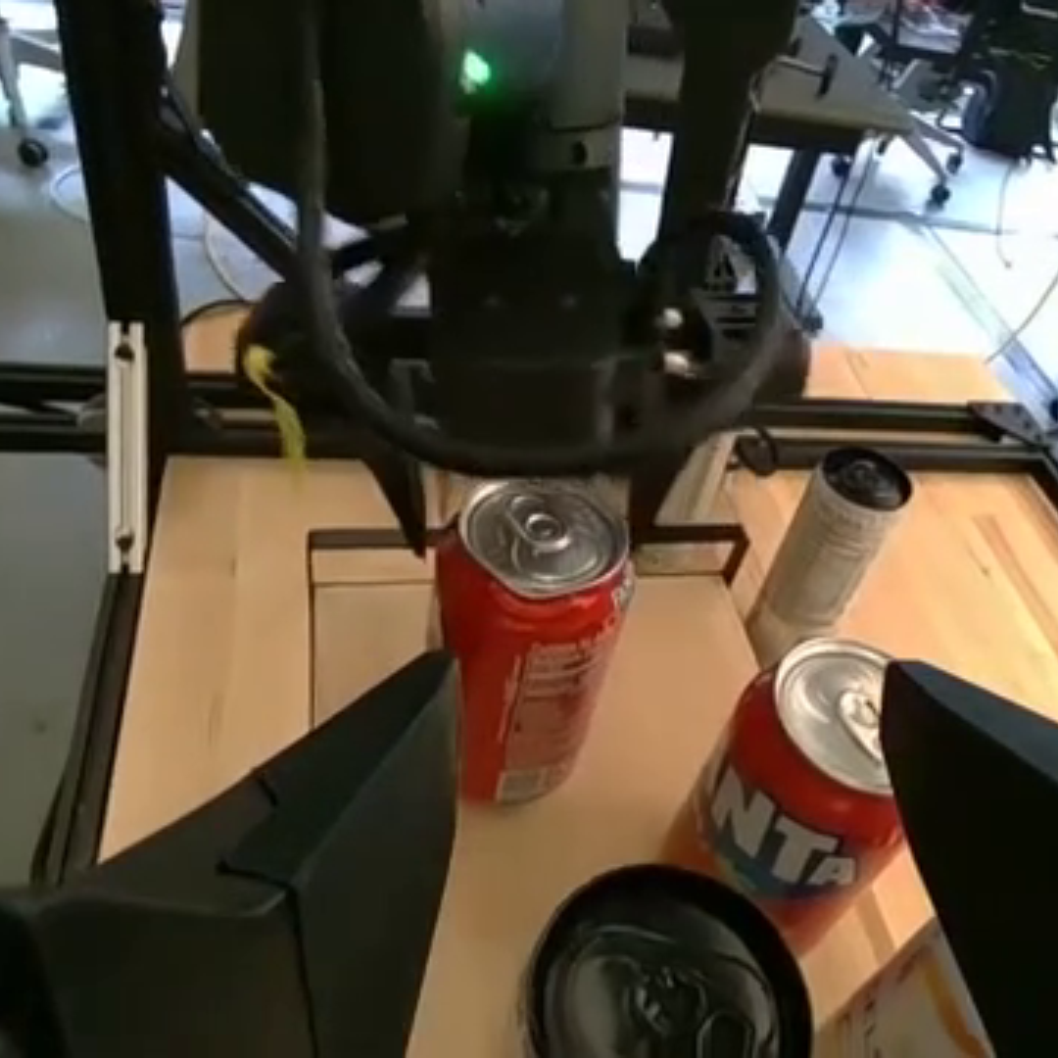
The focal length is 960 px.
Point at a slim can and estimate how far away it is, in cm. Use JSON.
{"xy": [856, 498], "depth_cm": 54.1}
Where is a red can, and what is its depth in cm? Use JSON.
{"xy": [536, 665], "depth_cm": 29.9}
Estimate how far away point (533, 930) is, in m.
0.34
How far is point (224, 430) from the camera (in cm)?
66.4
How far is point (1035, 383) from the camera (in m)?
2.78
